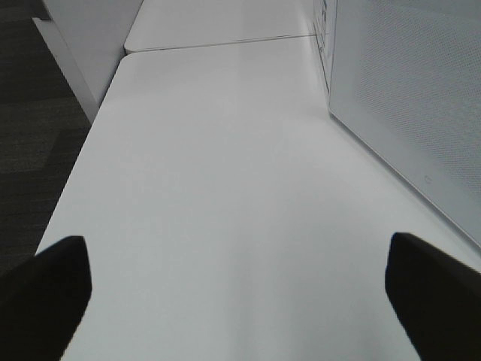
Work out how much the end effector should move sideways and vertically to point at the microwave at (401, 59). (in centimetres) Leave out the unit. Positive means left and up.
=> -16.1, +3.9
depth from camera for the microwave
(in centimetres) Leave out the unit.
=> 36.1
